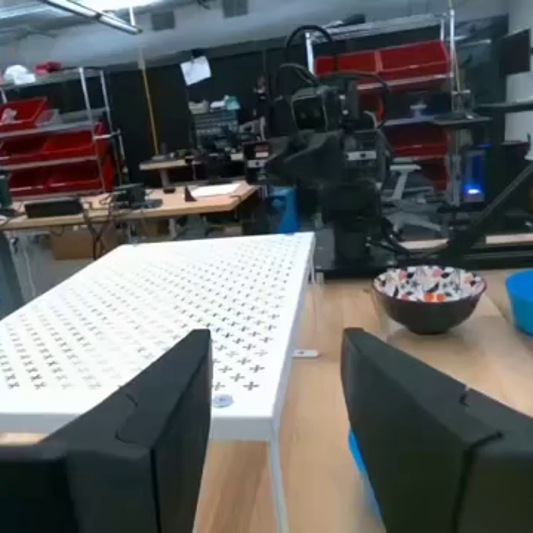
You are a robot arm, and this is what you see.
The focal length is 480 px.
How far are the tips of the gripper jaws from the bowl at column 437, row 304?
About 433mm.
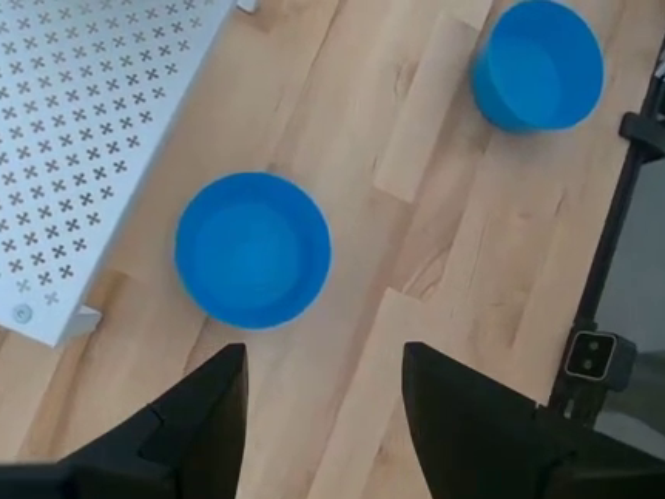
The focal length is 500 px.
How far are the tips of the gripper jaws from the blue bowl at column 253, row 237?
About 324mm.
